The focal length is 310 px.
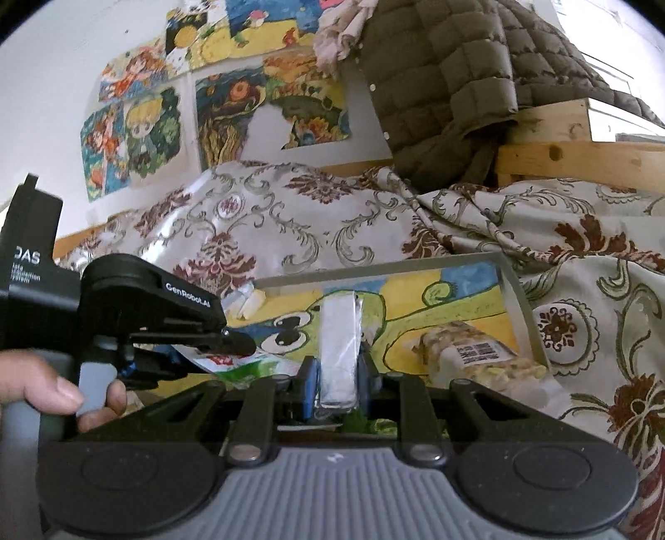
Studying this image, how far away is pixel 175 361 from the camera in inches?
7.62

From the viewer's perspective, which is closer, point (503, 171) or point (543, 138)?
point (543, 138)

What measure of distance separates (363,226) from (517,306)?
0.34m

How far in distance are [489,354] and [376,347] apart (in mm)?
146

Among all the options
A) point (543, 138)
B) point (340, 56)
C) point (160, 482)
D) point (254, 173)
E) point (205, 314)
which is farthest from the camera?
point (340, 56)

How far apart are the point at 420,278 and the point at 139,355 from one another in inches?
11.93

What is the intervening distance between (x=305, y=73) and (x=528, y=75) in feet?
2.41

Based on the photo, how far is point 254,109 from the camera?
2.969 ft

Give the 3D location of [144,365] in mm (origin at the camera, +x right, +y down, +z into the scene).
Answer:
(-126, 51, 169)

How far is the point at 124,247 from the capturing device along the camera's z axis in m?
0.54

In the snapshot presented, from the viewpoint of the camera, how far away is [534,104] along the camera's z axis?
1.381 ft

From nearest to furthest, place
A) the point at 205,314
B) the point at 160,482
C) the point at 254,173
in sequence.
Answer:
the point at 160,482, the point at 205,314, the point at 254,173

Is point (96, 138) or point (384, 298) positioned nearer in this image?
point (384, 298)

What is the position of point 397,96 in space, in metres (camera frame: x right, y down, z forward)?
(0.145, -0.456, 0.625)

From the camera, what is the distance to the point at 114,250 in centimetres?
53.6

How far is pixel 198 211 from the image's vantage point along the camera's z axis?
0.58 metres

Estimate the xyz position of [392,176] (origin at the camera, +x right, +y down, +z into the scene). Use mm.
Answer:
(134, -262, 687)

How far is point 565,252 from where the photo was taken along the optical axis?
0.24 metres

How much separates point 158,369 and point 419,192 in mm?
650

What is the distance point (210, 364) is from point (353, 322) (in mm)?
126

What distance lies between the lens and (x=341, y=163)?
1.00 meters

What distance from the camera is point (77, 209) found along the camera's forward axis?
94.1cm

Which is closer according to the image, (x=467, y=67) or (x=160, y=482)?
(x=160, y=482)
